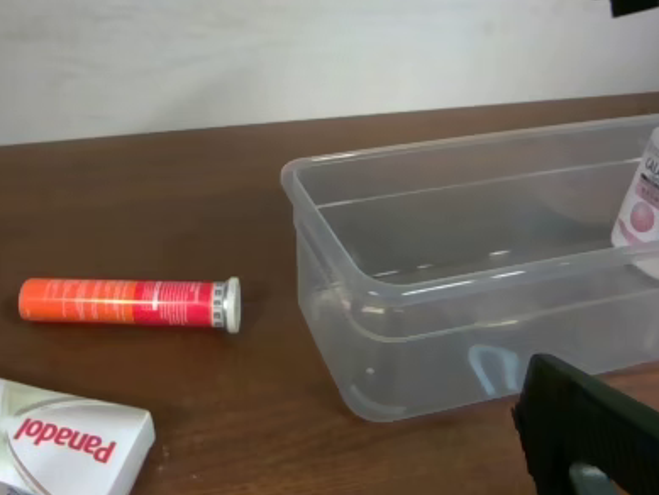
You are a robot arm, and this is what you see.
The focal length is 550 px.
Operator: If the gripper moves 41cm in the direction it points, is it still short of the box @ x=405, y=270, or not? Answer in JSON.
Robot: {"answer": false}
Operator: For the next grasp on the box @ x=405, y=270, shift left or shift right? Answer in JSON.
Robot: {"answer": "right"}
